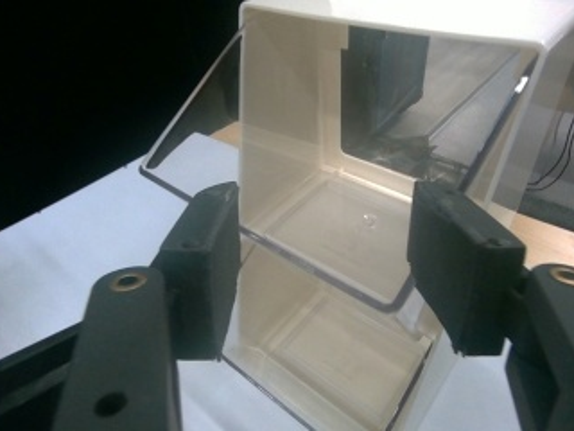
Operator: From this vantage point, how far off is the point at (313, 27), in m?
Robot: 0.226
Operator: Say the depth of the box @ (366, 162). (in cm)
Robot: 27.2
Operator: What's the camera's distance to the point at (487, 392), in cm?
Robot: 28.3
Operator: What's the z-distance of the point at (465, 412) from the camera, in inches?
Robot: 10.8
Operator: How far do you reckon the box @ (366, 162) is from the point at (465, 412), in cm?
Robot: 19.2
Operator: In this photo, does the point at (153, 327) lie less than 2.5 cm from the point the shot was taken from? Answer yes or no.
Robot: No
